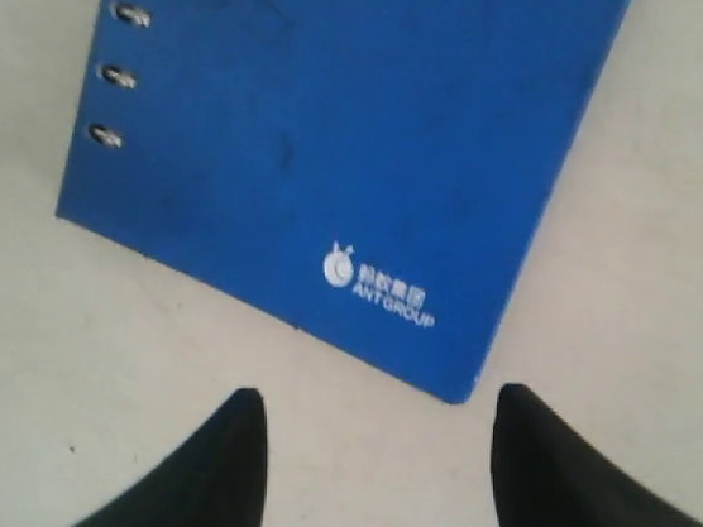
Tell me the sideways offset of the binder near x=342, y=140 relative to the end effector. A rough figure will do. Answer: left 1 centimeter
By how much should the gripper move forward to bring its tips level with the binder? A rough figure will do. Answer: 8 centimeters
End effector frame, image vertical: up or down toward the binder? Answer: up
